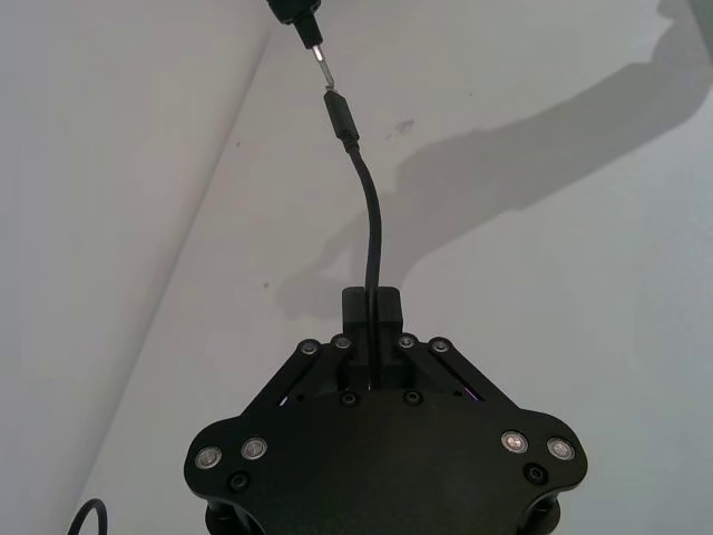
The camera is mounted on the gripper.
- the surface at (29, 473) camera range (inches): 14.8
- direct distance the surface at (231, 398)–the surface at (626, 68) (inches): 15.6
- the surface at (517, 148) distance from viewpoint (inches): 13.7
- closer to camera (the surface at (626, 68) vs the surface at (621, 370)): surface at (621, 370)
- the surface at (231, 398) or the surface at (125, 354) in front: surface at (231, 398)
